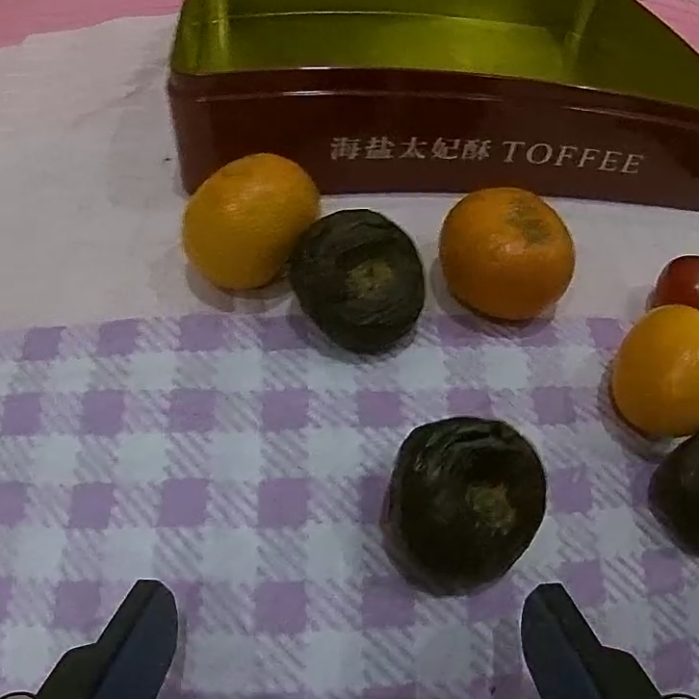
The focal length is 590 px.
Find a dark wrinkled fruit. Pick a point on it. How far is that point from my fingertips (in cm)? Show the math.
Where the fingertips would meet: at (345, 584), depth: about 13.1 cm
Dark wrinkled fruit: at (465, 508), depth: about 12.4 cm
Forward = object depth - fingertip depth = 12.4 - 13.1 = -0.7 cm
Right of the fingertips: about 2.6 cm
Down from the fingertips: about -1.8 cm
Total distance = sqrt(forward^2 + right^2 + down^2) = sqrt((-0.7)^2 + 2.6^2 + (-1.8)^2) = 3.2 cm
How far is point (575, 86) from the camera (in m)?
0.163
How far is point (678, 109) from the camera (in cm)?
16.9
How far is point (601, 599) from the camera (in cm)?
13.8
